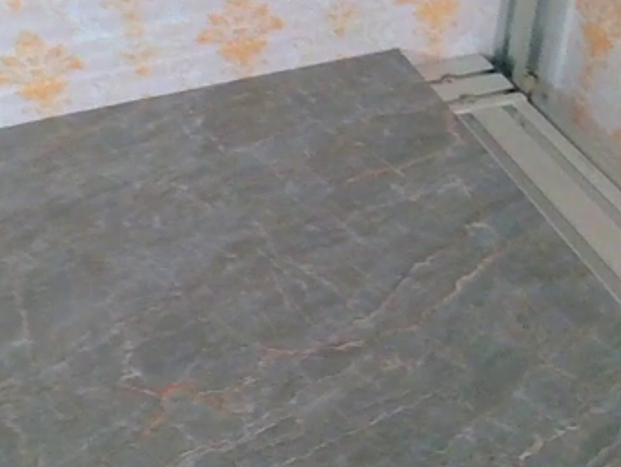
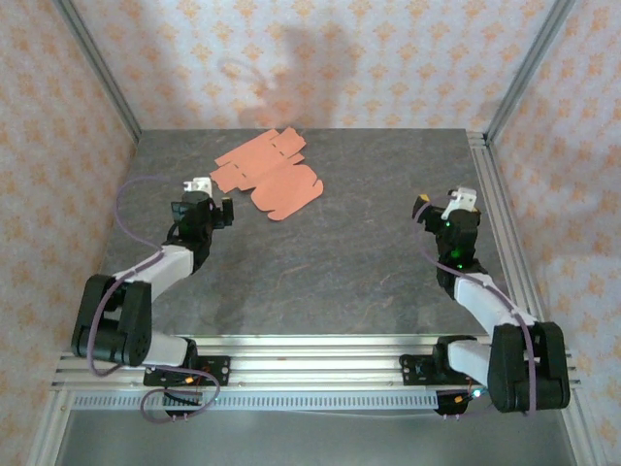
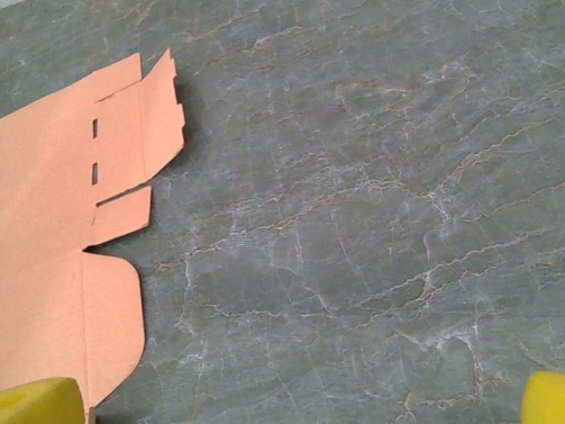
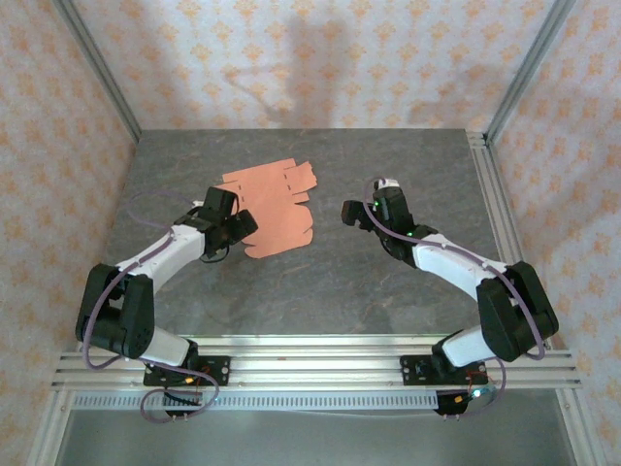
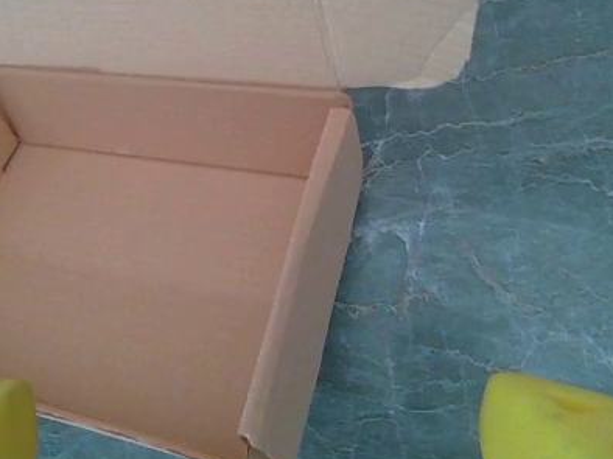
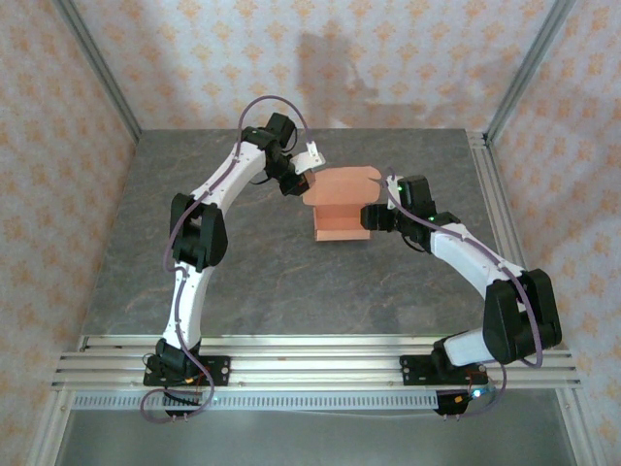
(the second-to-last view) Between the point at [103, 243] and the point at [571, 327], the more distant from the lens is the point at [103, 243].
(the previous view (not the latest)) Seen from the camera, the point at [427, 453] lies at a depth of 198 mm.
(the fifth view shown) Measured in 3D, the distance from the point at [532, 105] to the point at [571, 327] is 74 mm.
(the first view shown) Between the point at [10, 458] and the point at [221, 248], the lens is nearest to the point at [10, 458].
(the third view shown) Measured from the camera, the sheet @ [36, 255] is 313 mm away.
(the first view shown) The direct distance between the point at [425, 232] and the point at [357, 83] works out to 160 mm.
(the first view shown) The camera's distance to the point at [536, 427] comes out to 292 mm.
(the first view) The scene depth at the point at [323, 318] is 338 mm.
